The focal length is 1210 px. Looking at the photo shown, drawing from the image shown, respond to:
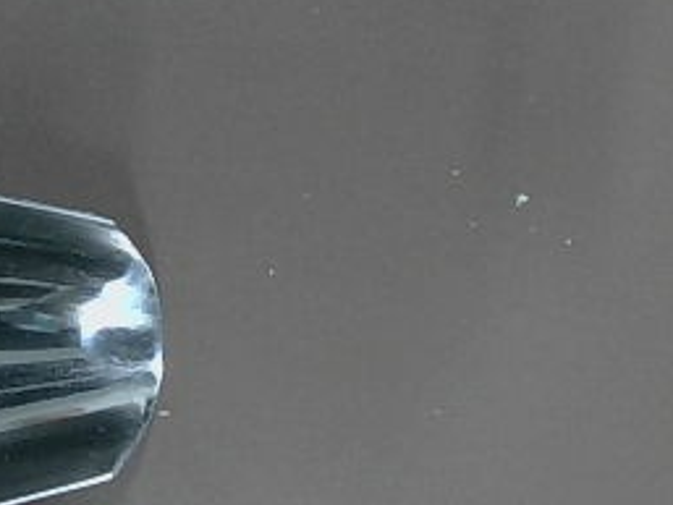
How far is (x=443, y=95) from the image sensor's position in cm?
33.9

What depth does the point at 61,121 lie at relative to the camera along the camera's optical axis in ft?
1.076

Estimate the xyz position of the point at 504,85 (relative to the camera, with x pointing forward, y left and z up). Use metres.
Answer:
(0.340, -0.045, 0.045)

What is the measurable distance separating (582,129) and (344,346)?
87 millimetres

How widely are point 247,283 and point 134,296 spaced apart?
31mm

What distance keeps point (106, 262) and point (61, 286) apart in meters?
0.014

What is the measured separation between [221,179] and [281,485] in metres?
0.087

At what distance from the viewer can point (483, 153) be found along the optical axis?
340 millimetres

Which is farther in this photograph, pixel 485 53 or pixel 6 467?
pixel 485 53

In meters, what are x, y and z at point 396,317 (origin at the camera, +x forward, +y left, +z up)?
(0.338, -0.016, -0.018)

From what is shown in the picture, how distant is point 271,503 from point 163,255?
76 mm

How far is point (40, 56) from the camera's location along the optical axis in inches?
12.89

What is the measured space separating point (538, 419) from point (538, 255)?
46 mm

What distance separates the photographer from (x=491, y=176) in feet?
1.116

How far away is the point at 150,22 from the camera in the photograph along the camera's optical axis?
330 mm

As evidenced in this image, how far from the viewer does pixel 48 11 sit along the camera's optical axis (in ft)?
1.074

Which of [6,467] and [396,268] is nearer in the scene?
[6,467]

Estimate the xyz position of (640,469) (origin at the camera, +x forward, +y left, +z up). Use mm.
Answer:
(345, -84, -61)

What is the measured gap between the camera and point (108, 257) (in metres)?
0.326

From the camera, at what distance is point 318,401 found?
1.102ft
